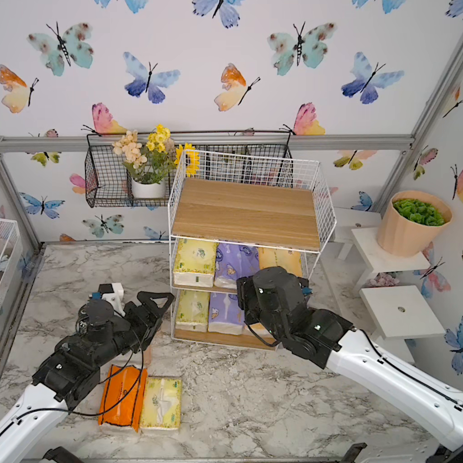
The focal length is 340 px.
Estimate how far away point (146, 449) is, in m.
0.809
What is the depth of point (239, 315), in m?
0.961
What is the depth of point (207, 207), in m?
0.730
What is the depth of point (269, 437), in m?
0.823
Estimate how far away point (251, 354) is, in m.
0.964
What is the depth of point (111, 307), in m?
0.560
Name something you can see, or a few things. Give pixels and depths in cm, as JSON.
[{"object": "artificial flowers in white pot", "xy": [149, 170], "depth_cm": 93.9}, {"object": "pink pot with green plant", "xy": [411, 222], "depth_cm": 78.8}]
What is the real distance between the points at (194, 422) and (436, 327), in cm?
63.6
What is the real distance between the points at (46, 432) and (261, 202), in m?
0.600
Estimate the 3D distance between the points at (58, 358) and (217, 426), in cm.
46.6
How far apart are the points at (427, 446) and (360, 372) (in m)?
0.171
